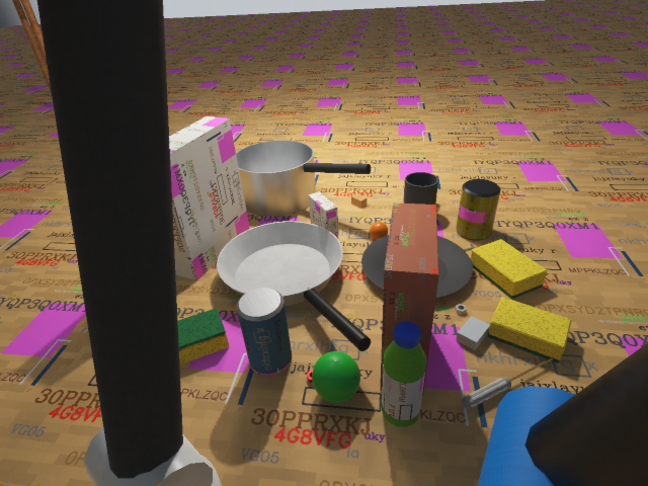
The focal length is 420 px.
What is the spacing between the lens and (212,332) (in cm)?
64.7

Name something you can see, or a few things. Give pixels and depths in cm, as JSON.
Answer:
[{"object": "screwdriver", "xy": [492, 389], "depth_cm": 56.3}, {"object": "sponge", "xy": [530, 329], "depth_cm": 62.1}, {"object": "can", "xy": [264, 330], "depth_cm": 56.3}, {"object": "pot", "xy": [285, 184], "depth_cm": 95.8}]

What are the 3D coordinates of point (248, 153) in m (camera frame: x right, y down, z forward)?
(-0.196, -0.232, 1.080)

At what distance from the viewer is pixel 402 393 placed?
503 millimetres

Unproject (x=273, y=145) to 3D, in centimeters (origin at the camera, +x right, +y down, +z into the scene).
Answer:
(-13.3, -25.9, 110.2)

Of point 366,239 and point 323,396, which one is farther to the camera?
point 366,239

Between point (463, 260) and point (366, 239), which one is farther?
point (366, 239)

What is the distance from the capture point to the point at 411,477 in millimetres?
491

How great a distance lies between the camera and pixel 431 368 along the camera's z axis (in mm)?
616

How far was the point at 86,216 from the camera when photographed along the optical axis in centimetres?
26.9

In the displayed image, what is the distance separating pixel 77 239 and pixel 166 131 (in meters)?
0.096

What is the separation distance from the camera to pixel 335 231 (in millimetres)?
881

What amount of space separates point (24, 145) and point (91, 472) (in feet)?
5.004

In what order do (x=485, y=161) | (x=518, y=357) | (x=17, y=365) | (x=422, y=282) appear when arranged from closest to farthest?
1. (x=422, y=282)
2. (x=518, y=357)
3. (x=17, y=365)
4. (x=485, y=161)

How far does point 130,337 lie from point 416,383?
329 millimetres

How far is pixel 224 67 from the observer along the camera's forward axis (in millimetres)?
2426

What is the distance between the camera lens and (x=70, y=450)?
542mm

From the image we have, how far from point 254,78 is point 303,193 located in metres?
1.409
